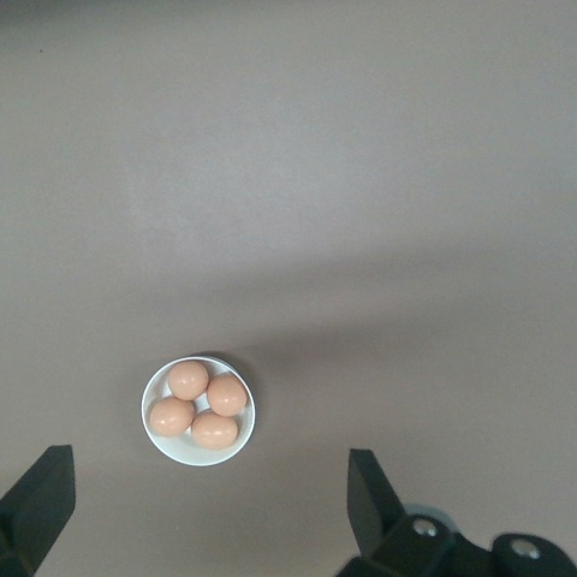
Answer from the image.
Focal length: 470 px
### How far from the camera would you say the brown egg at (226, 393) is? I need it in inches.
18.6

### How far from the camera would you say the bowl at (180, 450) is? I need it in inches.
19.7

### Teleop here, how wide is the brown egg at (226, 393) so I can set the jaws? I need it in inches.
1.5

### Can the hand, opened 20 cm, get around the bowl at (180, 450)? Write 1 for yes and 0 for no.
1

